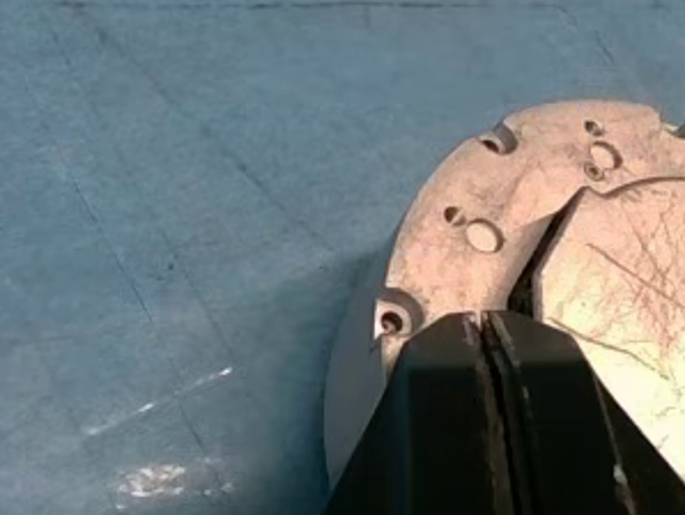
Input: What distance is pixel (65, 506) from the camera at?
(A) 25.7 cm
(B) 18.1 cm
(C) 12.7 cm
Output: C
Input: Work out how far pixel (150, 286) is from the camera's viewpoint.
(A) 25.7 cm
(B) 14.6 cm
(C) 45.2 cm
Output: B
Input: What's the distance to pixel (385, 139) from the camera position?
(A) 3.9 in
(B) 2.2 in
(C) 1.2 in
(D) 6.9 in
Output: D
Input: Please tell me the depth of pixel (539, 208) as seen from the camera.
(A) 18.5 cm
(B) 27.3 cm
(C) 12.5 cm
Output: C
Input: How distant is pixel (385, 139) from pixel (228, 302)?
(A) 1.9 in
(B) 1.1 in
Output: A
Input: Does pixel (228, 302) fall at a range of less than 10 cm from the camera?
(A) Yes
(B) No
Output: B
